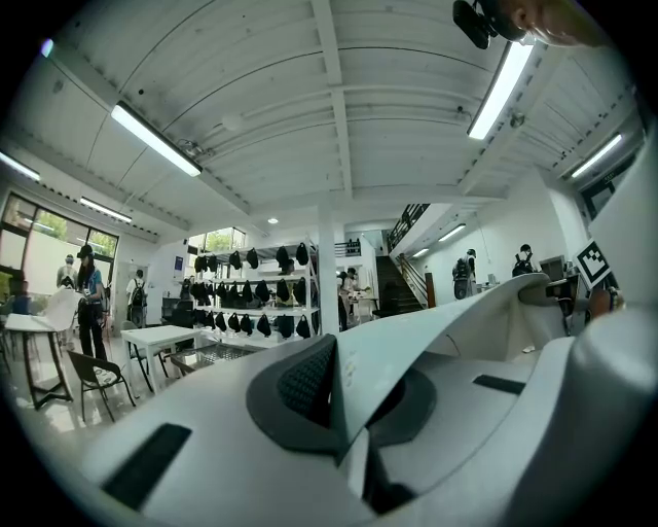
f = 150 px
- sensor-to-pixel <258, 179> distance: 2.04 meters
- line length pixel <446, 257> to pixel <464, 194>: 3.16 meters
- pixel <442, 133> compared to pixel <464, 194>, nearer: pixel <442, 133>
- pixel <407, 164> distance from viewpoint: 1.83 meters
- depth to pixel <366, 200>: 2.36 meters
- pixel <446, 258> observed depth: 4.56 meters
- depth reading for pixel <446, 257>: 4.55 meters
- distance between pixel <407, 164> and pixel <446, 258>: 4.15 meters
